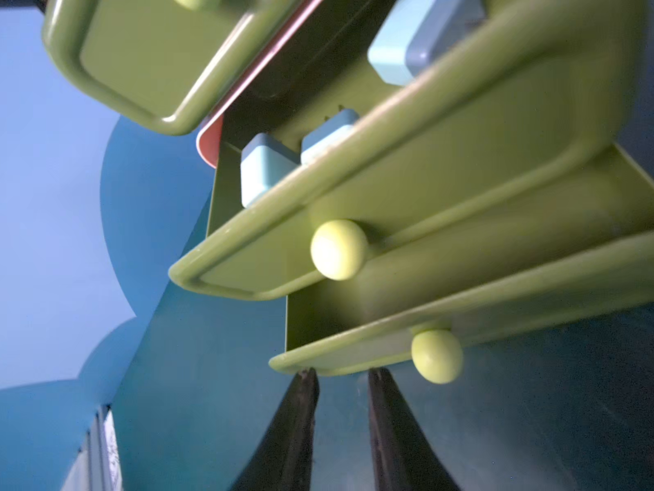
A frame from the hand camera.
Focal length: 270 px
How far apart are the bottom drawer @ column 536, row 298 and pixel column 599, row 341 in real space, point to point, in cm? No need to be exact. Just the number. 6
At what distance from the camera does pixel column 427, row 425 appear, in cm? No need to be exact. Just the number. 16
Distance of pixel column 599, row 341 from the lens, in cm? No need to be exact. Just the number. 12
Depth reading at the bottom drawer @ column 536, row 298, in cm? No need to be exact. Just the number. 10
